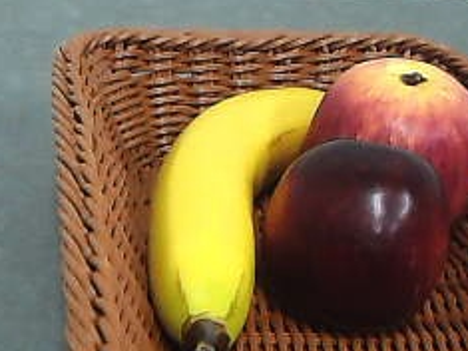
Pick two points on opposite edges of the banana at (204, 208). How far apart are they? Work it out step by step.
Physical size: about 3.9 cm
Endpoints: (153, 191), (253, 225)
Apparent size = sqrt((253 - 153)^2 + (225 - 191)^2) = 106 px
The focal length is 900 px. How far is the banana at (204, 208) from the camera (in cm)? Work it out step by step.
Depth = focal length * physical size / apparent size = 900 * 3.9 / 106 = 33.1 cm
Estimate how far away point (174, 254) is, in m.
0.30
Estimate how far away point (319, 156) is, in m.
0.32
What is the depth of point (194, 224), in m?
0.31
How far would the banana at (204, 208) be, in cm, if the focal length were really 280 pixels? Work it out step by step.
Depth = focal length * physical size / apparent size = 280 * 3.9 / 106 = 10.3 cm
